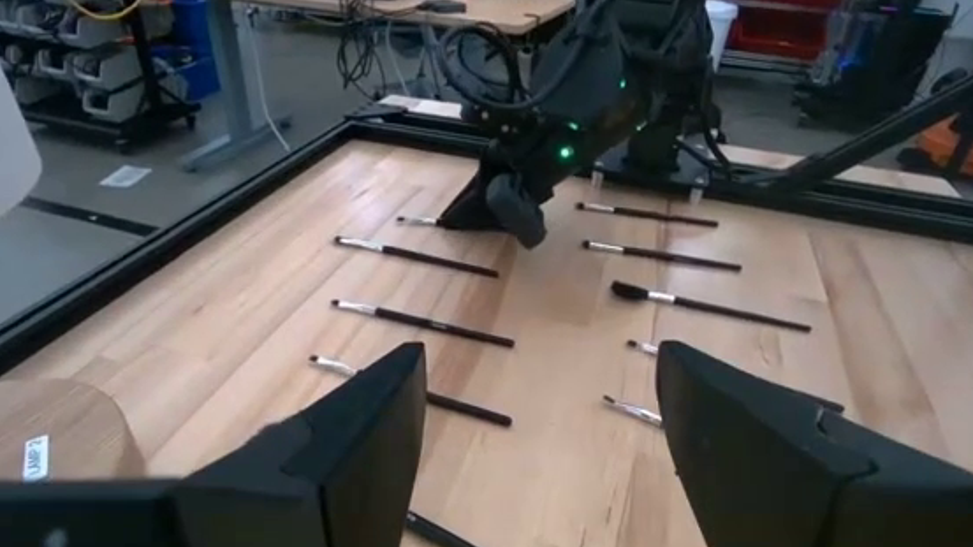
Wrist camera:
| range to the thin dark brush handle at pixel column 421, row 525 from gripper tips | 207 mm |
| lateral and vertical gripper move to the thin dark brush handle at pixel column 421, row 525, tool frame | left by 46 mm and down by 158 mm |
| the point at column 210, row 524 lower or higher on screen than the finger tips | lower |
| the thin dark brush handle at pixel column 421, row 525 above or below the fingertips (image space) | below |
